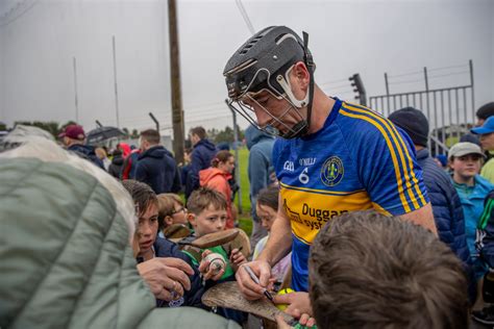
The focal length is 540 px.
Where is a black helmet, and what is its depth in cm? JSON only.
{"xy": [269, 70], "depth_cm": 152.3}
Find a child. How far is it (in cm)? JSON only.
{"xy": [204, 225], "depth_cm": 254.5}
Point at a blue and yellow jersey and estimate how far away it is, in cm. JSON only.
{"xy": [344, 176], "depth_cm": 147.0}
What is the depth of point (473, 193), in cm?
267.1
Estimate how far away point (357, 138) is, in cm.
145.2
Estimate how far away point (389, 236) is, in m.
1.022
